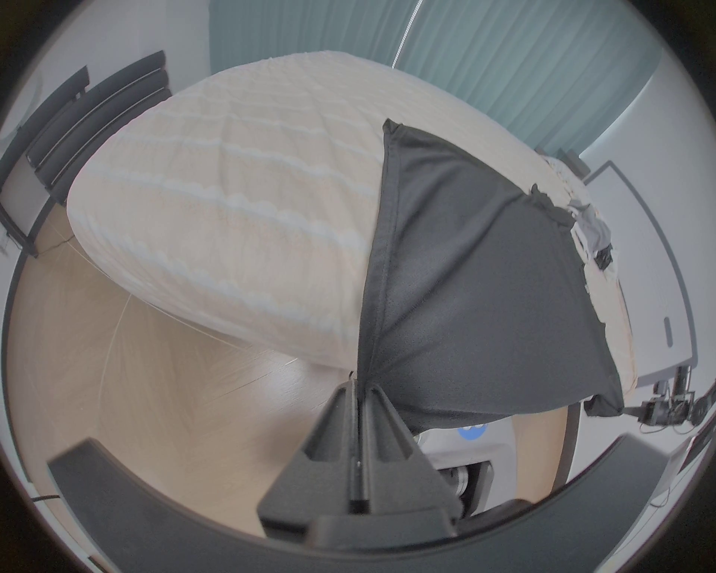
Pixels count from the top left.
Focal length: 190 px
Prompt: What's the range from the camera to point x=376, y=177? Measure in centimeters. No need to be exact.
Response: about 21 cm

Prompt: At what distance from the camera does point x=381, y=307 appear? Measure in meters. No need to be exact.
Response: about 0.15 m

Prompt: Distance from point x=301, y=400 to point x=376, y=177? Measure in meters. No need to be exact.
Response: about 0.55 m

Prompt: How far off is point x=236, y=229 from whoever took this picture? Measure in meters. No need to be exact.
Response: about 0.14 m

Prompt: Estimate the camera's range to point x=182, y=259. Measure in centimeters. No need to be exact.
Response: about 13 cm

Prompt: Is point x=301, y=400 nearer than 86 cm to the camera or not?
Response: yep

